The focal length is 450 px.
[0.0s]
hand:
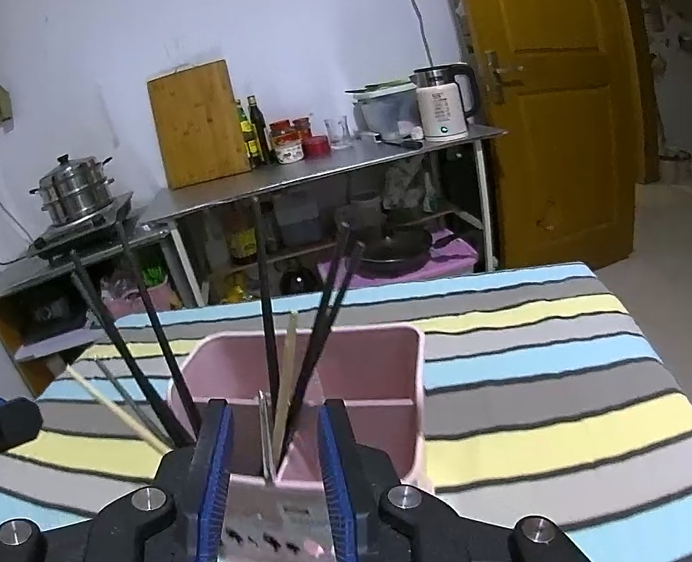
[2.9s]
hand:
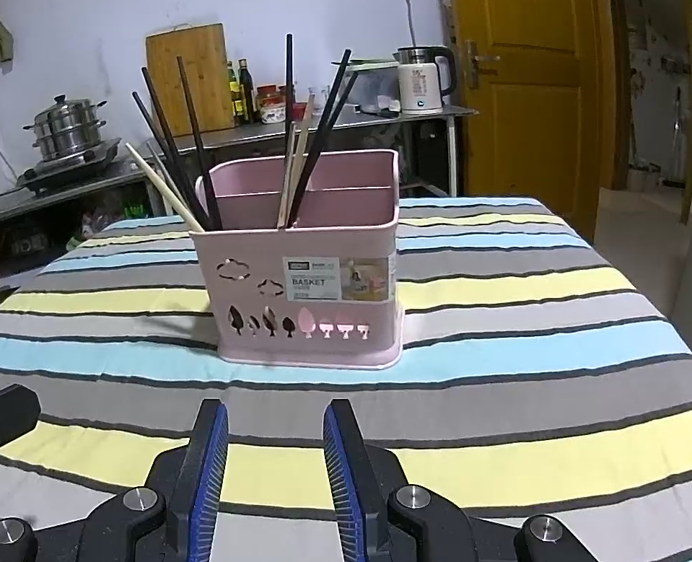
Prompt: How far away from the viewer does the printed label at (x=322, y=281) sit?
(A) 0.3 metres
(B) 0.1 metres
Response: (A) 0.3 metres

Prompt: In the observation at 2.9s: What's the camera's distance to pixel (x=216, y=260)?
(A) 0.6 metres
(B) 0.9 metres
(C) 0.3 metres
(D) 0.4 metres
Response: (C) 0.3 metres

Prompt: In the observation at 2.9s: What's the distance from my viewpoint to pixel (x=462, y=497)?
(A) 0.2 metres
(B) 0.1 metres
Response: (A) 0.2 metres

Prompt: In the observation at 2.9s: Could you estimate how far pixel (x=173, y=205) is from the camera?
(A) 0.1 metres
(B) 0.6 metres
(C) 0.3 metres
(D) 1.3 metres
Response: (C) 0.3 metres

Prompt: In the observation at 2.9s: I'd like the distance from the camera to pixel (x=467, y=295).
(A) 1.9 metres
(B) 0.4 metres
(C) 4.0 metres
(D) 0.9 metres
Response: (B) 0.4 metres

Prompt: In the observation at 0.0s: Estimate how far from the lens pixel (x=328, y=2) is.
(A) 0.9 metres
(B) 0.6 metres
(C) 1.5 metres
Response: (C) 1.5 metres

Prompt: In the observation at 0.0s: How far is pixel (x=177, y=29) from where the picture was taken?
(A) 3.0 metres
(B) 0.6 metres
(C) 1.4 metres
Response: (C) 1.4 metres

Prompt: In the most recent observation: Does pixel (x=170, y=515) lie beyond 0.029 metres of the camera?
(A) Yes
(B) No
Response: (A) Yes

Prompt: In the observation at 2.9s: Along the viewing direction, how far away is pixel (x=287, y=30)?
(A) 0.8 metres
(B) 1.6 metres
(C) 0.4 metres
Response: (B) 1.6 metres

